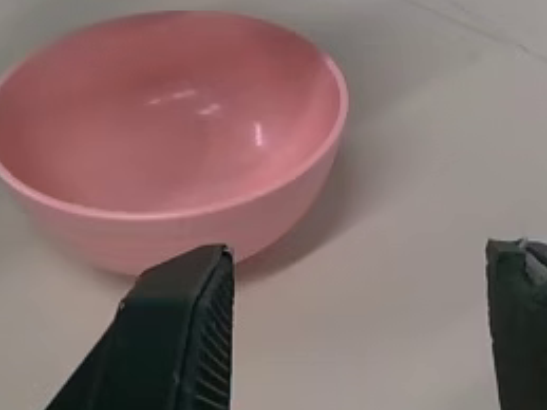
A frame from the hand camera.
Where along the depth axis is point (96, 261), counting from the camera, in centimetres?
about 28.2 cm
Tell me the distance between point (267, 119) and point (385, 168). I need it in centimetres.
about 5.5 cm
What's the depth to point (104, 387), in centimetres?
about 6.8 cm
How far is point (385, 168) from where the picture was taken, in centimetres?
about 35.3 cm
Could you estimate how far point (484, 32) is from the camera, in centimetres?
about 43.8 cm
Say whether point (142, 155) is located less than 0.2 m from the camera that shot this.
no
